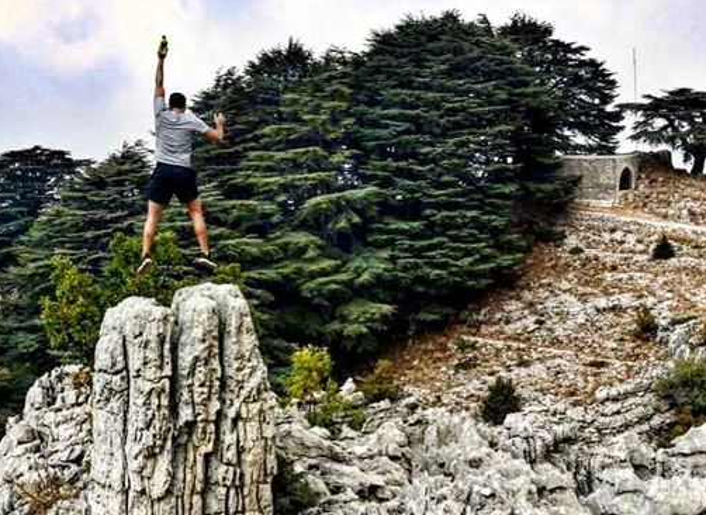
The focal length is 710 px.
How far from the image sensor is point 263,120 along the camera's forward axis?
33751mm

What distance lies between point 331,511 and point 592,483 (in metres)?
8.54

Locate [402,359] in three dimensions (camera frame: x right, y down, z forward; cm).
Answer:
(211, 430, 3032)

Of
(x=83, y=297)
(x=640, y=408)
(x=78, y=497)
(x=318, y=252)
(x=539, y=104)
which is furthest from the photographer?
(x=539, y=104)

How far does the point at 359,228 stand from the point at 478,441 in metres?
16.0

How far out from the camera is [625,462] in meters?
18.0

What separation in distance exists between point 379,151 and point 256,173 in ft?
20.6

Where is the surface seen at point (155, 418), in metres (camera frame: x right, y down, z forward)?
(-3.10, 2.51, 11.23)

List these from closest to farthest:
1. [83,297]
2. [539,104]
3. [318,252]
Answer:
1. [83,297]
2. [318,252]
3. [539,104]

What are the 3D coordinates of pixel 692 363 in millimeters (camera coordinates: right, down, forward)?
(10980, 3415, 23119)

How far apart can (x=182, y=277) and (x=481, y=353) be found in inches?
567

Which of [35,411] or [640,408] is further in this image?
[640,408]

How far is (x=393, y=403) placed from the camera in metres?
24.9

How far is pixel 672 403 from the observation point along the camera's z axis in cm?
2314

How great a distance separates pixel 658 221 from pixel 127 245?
28.1 m

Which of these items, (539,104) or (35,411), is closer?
(35,411)

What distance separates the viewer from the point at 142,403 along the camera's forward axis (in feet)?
36.8

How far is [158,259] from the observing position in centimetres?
1562

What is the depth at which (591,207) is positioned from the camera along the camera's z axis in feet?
124

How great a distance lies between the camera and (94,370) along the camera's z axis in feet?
39.3

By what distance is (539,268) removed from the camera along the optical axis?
33.7 meters

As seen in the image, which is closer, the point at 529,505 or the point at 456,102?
the point at 529,505

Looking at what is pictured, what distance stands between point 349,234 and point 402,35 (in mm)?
12150
